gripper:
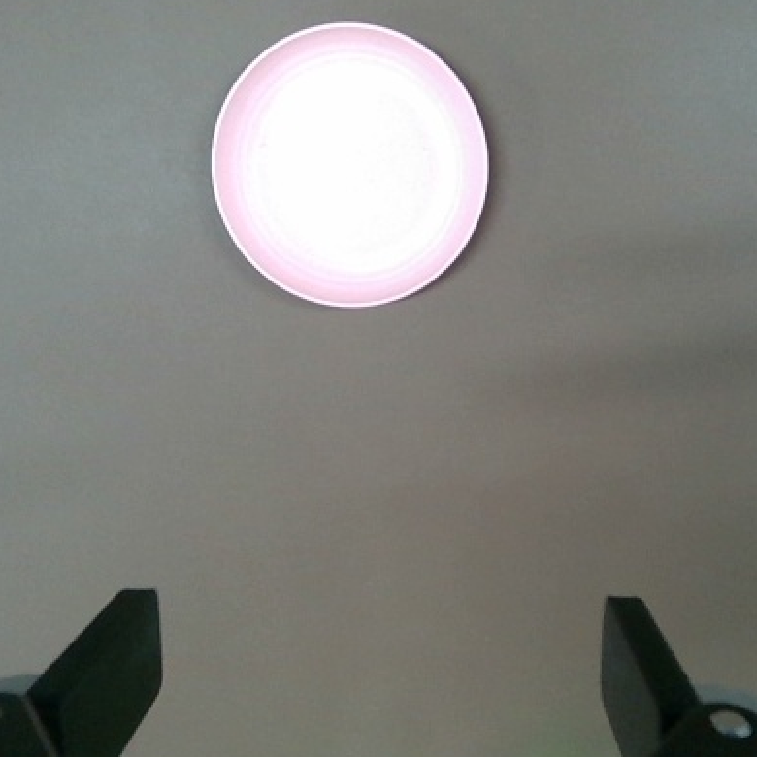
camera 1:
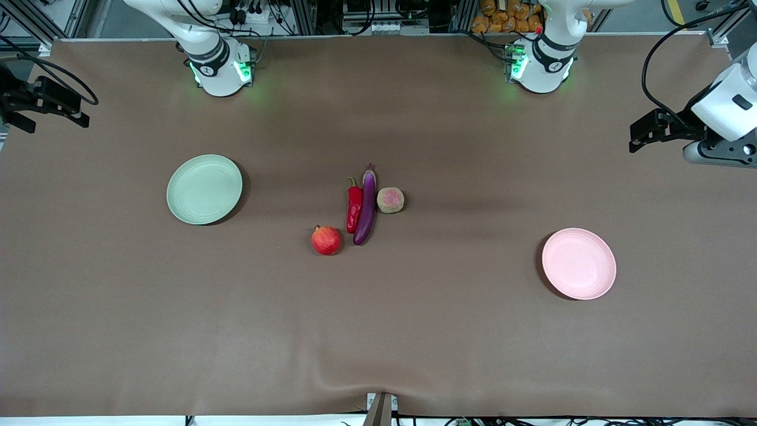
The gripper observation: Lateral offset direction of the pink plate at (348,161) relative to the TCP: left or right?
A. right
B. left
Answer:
B
